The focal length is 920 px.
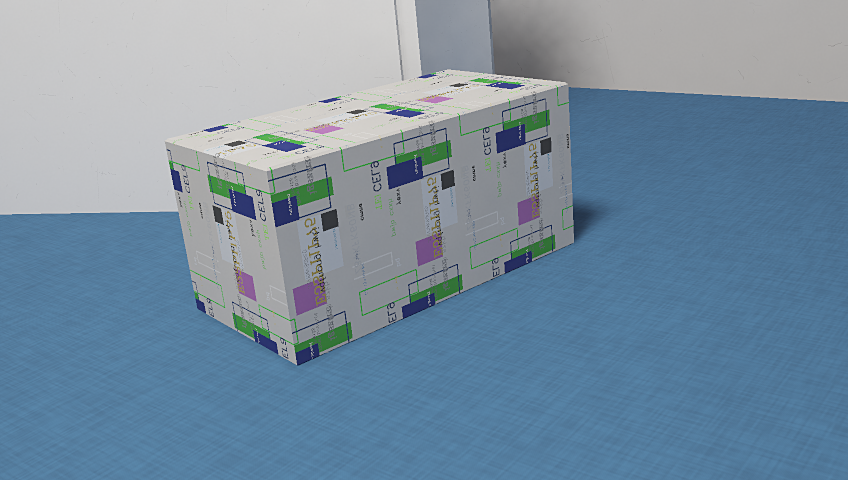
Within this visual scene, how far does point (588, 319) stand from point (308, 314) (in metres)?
0.093

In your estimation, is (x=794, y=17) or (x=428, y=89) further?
(x=794, y=17)

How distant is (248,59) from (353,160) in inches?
6.28

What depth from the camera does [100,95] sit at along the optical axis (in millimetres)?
450

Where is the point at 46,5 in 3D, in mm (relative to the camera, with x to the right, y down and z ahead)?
(-181, -112, 439)

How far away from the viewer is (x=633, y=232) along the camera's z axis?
37.8 cm

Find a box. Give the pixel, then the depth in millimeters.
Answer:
[372, 204], 300 millimeters

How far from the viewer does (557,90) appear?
0.346 meters

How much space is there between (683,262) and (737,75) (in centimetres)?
48.8

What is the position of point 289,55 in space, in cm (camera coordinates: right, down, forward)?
(-6.2, -8.5, 42.2)

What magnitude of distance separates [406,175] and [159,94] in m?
0.189

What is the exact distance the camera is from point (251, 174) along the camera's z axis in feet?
0.915

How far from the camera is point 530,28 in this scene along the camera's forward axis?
2.912ft

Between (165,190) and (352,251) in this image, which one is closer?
(352,251)

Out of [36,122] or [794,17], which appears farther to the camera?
[794,17]

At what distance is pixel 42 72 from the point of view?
45.3 cm

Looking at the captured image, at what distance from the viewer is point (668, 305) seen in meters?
0.311

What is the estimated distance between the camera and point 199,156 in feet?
0.995
